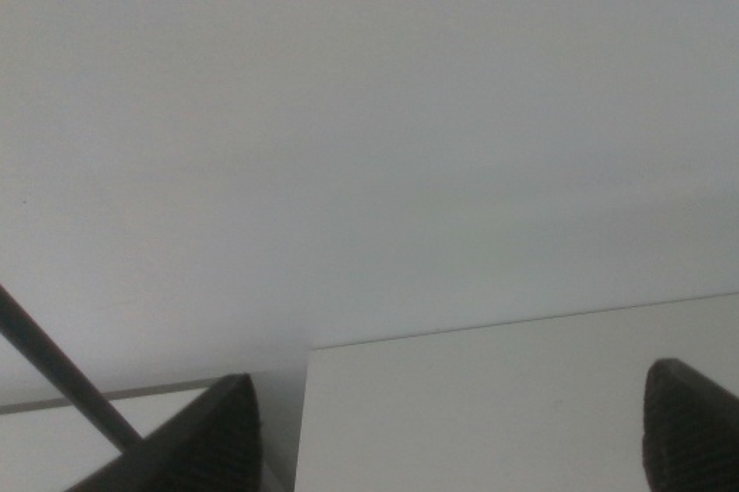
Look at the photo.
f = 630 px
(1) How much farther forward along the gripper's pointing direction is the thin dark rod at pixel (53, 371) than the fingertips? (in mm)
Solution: ~300mm
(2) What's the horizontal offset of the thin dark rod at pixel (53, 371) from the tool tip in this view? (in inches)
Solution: 11.1in left
